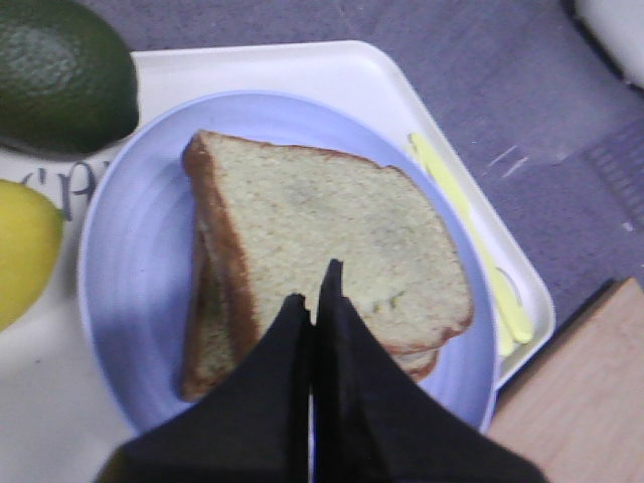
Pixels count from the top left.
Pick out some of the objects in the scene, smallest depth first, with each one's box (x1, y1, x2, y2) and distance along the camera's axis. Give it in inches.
- yellow lemon: [0, 179, 63, 330]; 6.9 in
- white tray: [0, 41, 554, 483]; 7.4 in
- bread slice: [181, 228, 238, 400]; 8.0 in
- bread slice: [183, 131, 473, 395]; 8.0 in
- blue plate: [78, 92, 497, 433]; 9.2 in
- yellow plastic knife: [410, 133, 534, 356]; 13.1 in

